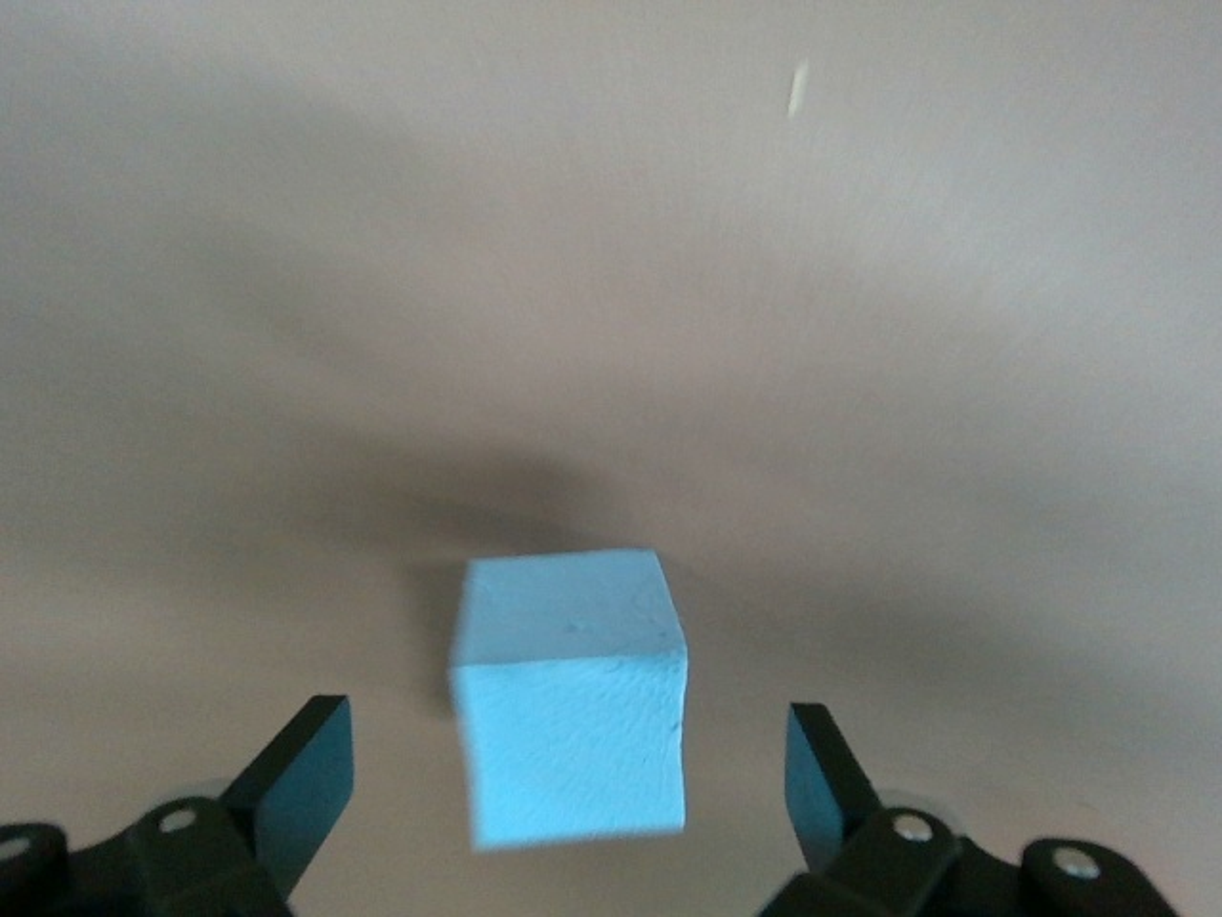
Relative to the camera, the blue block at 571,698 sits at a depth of 15.4 cm.
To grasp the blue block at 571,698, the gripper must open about 4.8 cm.
